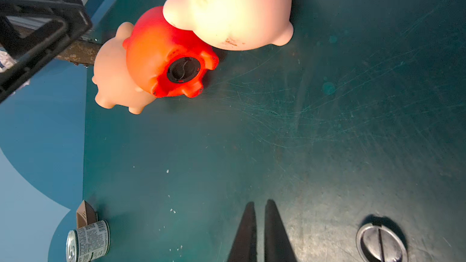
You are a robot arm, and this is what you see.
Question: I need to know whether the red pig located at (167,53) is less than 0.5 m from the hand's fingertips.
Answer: yep

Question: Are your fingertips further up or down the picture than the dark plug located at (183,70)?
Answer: In the picture, the fingertips appear further down.

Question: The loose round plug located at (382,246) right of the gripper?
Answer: yep

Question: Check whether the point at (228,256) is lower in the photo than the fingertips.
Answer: Yep.

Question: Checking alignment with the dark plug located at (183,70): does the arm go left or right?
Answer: Left, as far as I can tell.

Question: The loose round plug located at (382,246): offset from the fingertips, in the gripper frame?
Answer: You'd move 0.105 m right, 0.084 m down and 0.038 m forward.

